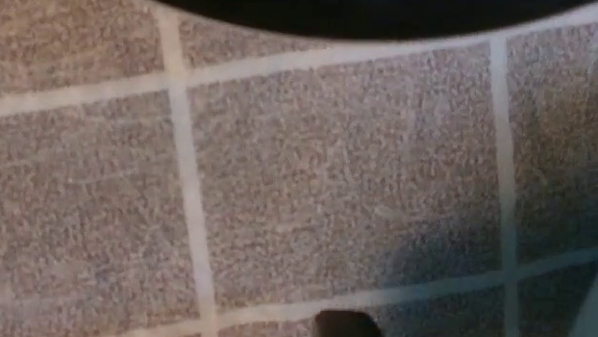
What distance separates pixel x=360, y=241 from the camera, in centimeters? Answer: It's about 14 cm away.
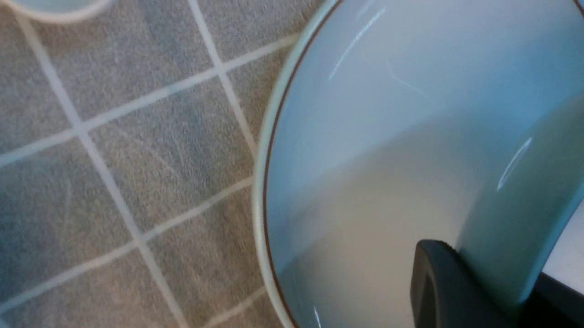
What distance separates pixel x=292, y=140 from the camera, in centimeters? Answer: It's about 15 cm away.
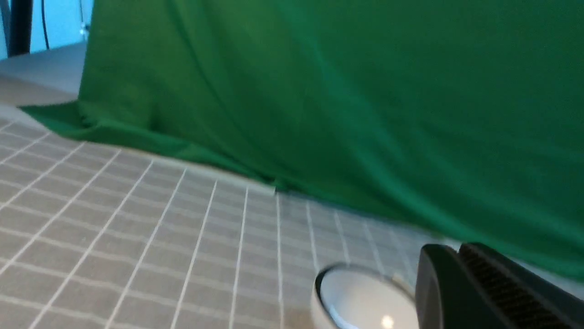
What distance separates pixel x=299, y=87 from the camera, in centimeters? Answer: It's about 63 cm away.
